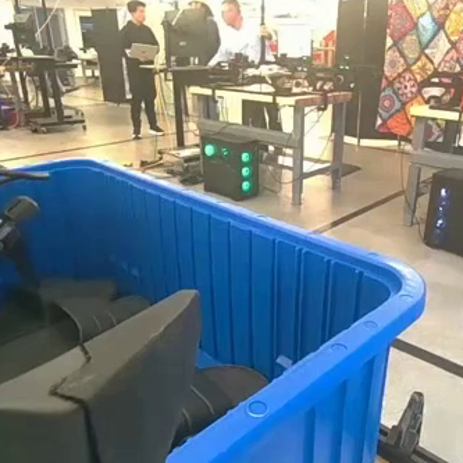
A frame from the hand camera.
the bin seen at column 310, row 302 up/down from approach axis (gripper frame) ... 13.2 cm down.
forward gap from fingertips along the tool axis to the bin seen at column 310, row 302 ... 25.9 cm.
